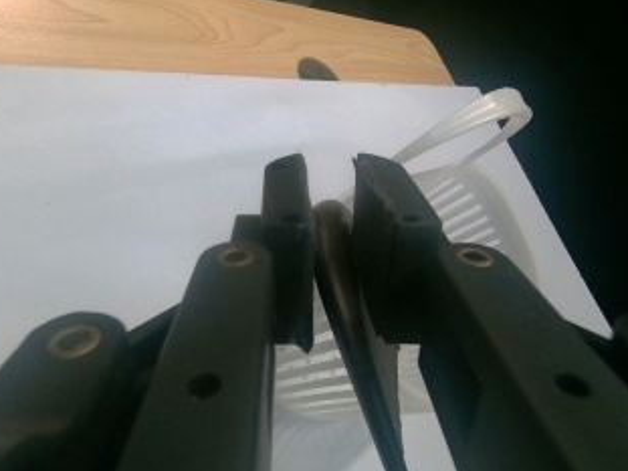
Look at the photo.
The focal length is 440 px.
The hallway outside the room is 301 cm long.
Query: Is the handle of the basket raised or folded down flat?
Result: The handle is raised.
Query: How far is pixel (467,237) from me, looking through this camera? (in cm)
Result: approximately 24.6 centimetres
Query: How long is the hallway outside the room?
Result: The hallway is 301 cm long.
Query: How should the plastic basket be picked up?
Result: Gently, by its handle.
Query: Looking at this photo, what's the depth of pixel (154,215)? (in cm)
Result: approximately 21.1 centimetres
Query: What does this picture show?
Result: A dark gripper is holding or closing around a long, dark, round-ended object above a white slatted plastic basket, which sits on a white surface with light wood behind it.
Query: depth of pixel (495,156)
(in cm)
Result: approximately 48.3 centimetres
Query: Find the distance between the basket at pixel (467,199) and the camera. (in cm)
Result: approximately 23.9 centimetres
